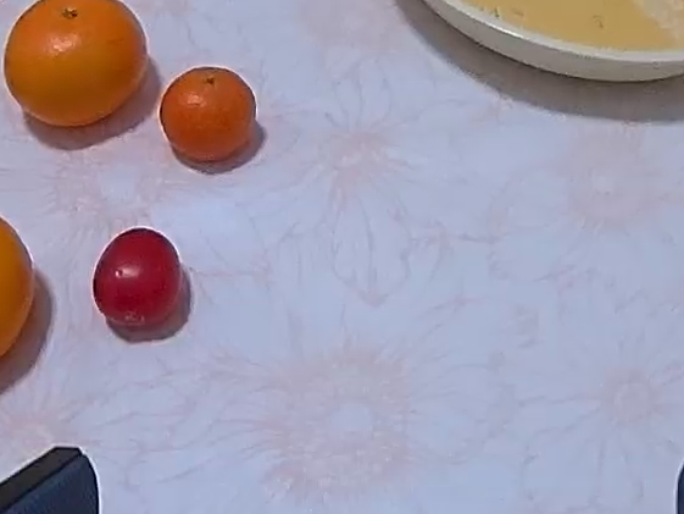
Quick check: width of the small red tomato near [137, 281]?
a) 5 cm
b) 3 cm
b) 3 cm
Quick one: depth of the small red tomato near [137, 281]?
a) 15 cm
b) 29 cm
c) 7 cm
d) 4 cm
b) 29 cm
